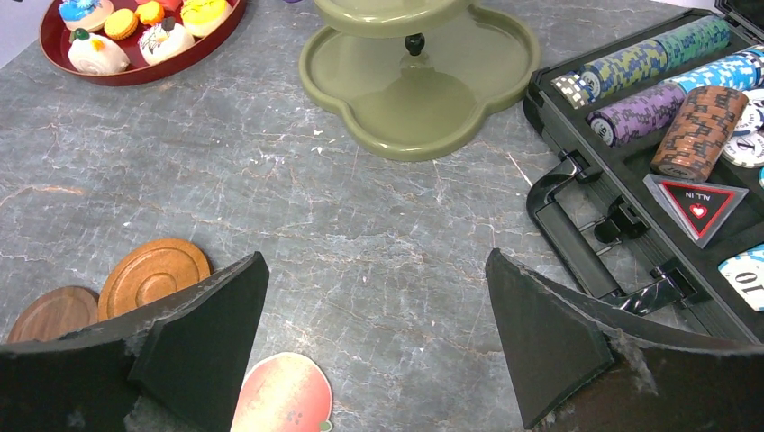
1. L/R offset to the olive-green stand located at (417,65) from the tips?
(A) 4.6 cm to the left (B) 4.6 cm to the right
B
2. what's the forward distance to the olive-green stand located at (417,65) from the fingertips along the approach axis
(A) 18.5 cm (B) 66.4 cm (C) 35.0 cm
C
